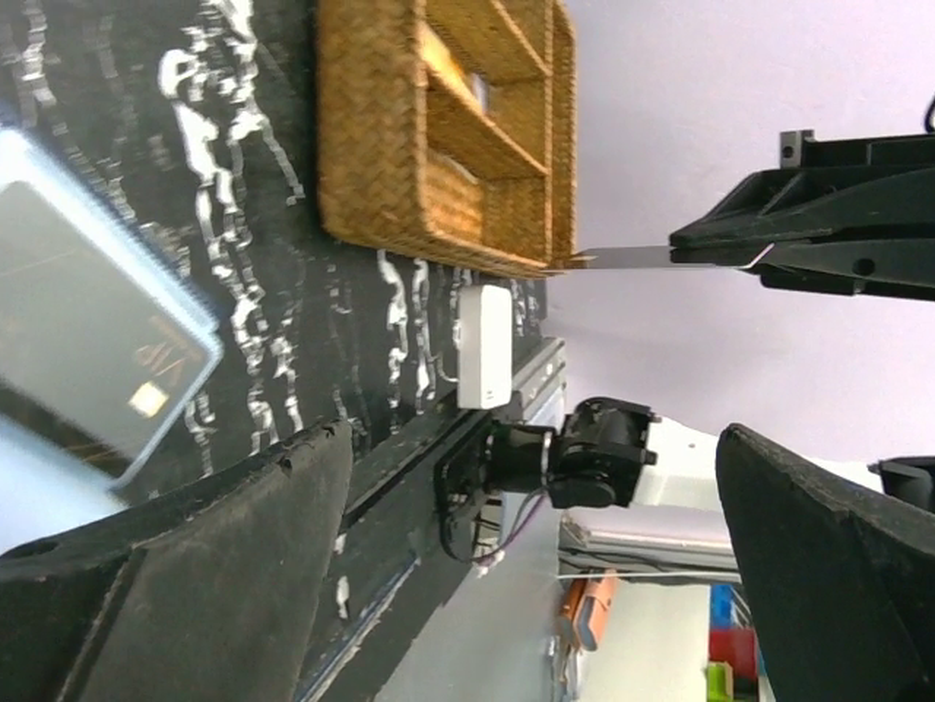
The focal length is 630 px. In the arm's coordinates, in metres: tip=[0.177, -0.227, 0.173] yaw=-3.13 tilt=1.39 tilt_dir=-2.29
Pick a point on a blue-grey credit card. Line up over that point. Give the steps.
Blue-grey credit card: at (76, 342)
Where the gripper would land: (61, 408)
Offset right in the picture: about 0.003 m
Offset up in the picture: about 0.019 m
Picture right, in the arm's axes = (cos(yaw), sin(yaw)) = (cos(-3.13), sin(-3.13)) = (-1.000, -0.012)
Picture up, in the arm's axes = (-sin(yaw), cos(yaw)) = (0.012, -1.000)
Move = offset right * picture right + offset up * picture up = 0.003 * (-1.000, -0.012) + 0.019 * (0.012, -1.000) = (-0.003, -0.019) m
Goal = tip + move = (0.177, -0.227) + (-0.003, -0.019) = (0.174, -0.246) m
Length of the move = sqrt((-0.003)^2 + (-0.019)^2) = 0.019 m
Lined up already (within 0.02 m)? 0.019 < 0.02, so yes
